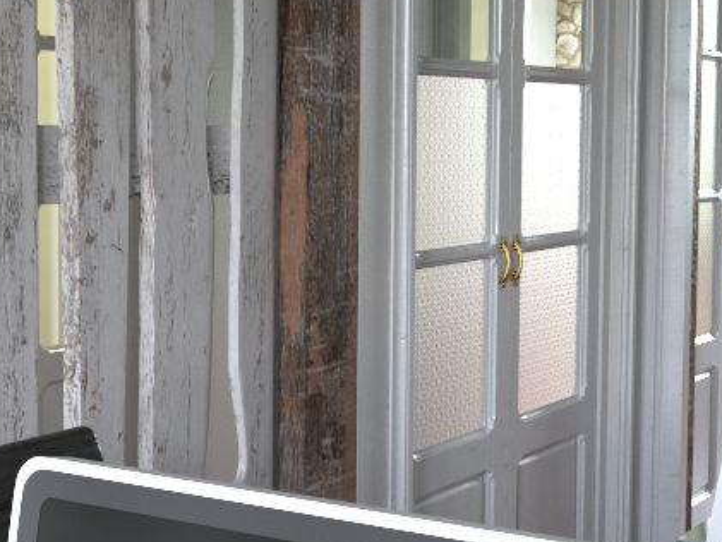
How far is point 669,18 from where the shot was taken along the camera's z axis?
13.2ft

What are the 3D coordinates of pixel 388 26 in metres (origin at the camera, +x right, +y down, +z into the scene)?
(0.05, -0.48, 2.96)

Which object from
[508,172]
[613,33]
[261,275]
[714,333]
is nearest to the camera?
[261,275]

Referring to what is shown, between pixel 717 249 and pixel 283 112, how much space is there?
7.83 ft

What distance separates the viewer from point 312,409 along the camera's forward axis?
9.26 feet

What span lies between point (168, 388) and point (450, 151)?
1.03 meters

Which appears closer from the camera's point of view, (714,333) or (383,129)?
(383,129)

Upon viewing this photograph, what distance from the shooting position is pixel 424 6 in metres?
3.19

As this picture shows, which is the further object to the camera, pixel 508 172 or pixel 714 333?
pixel 714 333

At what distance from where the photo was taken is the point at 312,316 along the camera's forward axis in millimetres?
2806

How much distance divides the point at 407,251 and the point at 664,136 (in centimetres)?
130

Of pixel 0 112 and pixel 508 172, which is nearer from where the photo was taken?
pixel 0 112

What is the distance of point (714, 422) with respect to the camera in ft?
15.9

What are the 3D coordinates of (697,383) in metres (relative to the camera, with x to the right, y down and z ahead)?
(1.05, 0.35, 4.69)

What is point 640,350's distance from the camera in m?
4.15

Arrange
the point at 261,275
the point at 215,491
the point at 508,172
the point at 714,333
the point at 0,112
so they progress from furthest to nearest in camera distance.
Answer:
the point at 714,333 → the point at 508,172 → the point at 261,275 → the point at 0,112 → the point at 215,491

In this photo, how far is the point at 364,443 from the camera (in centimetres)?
298

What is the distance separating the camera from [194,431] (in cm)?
261

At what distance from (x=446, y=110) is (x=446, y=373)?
58 centimetres

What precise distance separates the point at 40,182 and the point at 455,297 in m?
1.30

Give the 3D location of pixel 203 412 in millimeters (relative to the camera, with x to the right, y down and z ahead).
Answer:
(-268, 241, 2623)

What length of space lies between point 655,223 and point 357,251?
4.64 ft
